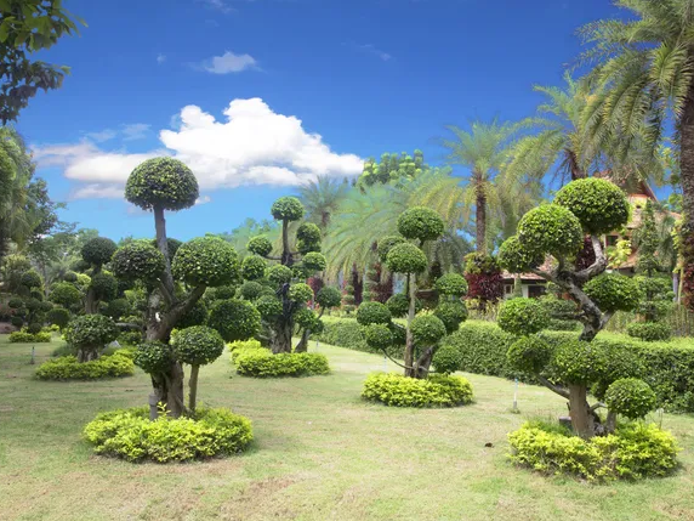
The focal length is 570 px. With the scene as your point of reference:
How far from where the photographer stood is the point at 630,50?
50.9ft

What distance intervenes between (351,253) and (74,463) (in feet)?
69.5

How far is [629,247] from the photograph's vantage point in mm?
23573

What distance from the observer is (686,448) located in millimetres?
7973

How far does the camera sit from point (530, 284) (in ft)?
121

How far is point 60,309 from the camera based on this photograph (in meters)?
17.2

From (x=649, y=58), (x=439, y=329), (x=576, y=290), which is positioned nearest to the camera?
(x=576, y=290)

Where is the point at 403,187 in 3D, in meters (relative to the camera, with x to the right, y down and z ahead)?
(2.73, -3.52, 27.51)

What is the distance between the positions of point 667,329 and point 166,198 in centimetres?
1059

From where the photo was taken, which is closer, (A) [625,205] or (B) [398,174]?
(A) [625,205]

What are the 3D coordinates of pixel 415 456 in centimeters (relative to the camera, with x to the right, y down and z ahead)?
(88, 251, 731)

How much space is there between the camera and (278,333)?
16.3m

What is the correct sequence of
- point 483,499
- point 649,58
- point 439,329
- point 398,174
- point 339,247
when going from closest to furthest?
point 483,499 → point 439,329 → point 649,58 → point 339,247 → point 398,174

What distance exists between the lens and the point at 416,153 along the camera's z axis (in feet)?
184

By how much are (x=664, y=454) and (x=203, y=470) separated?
5.33 meters

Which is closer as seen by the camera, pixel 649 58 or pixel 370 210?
pixel 649 58

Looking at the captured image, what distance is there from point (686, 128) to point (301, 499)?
1425 centimetres

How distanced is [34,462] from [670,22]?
16783mm

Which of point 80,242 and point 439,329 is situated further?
point 80,242

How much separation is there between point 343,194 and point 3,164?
22002mm

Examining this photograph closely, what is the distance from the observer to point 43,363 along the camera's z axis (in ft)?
50.2

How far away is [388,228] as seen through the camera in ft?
81.9

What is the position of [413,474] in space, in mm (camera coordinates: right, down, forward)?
(759, 2451, 6520)
